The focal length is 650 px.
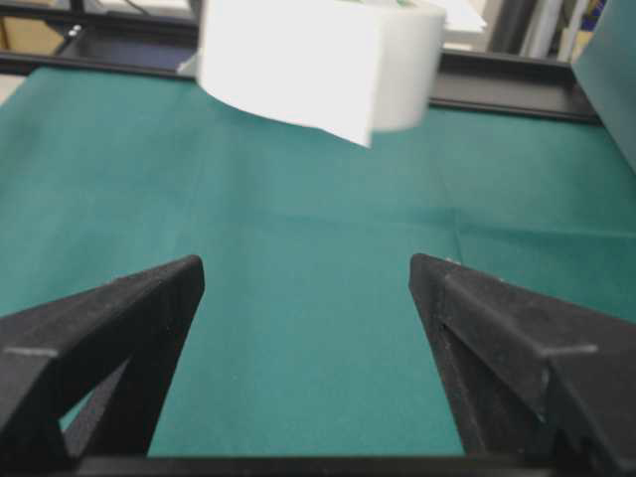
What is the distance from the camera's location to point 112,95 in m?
0.66

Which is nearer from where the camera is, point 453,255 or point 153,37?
point 453,255

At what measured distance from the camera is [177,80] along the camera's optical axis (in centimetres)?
69.3

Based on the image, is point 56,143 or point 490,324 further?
point 56,143

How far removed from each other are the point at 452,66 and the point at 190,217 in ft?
1.47

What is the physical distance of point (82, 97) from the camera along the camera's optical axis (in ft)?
2.13

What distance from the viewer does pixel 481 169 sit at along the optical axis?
0.62 metres

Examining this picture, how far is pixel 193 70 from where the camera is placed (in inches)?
27.09

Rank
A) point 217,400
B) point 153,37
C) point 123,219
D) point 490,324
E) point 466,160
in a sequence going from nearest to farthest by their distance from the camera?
1. point 490,324
2. point 217,400
3. point 123,219
4. point 466,160
5. point 153,37

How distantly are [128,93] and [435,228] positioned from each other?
35.0 centimetres

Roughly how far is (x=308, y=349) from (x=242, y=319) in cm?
5.2

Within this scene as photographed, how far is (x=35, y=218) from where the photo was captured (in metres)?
0.50

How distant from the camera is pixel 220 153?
1.969 ft

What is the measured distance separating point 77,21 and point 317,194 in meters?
0.42

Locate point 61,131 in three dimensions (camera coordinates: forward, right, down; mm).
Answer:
(596, -236, -109)

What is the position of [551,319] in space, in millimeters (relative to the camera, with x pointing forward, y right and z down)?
(96, 35, 11)

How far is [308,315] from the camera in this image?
0.45 metres

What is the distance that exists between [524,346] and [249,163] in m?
0.52

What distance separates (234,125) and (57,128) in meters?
0.17

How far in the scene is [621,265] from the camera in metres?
0.51

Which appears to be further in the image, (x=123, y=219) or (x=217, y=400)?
(x=123, y=219)

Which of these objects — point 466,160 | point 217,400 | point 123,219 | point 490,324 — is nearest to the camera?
point 490,324

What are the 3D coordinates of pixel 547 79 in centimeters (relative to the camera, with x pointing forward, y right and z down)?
(79.3, 28.6, -20.8)
